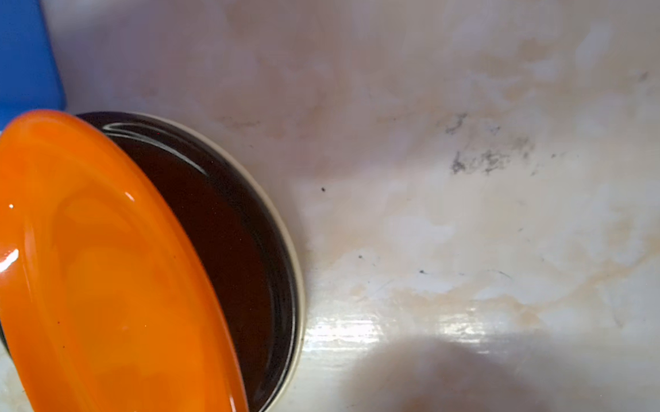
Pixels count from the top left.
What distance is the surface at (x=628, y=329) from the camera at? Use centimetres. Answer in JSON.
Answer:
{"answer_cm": 17}
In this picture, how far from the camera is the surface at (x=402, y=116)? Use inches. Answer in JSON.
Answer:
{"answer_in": 6}
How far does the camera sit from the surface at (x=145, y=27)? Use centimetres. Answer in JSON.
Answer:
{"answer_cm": 15}
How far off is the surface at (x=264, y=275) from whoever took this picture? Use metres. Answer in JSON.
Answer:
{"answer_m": 0.15}
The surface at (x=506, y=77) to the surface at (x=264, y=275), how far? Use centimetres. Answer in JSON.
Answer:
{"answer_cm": 11}
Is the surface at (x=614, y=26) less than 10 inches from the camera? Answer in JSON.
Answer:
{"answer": true}
